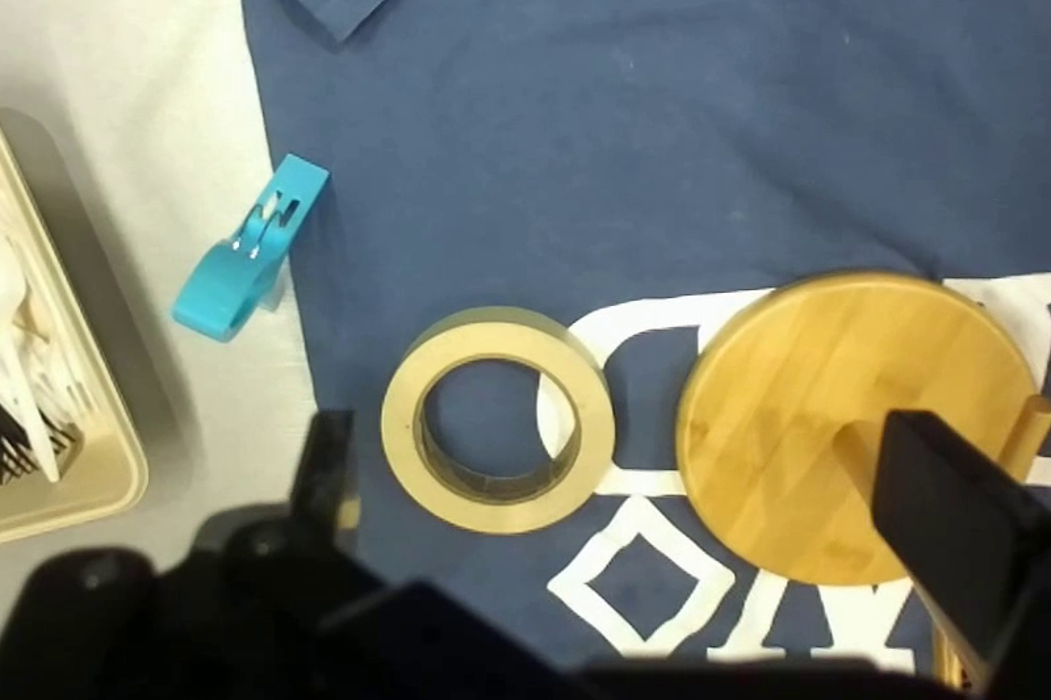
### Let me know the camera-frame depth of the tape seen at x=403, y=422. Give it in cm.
47.5 cm

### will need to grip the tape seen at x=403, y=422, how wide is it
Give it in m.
0.113 m

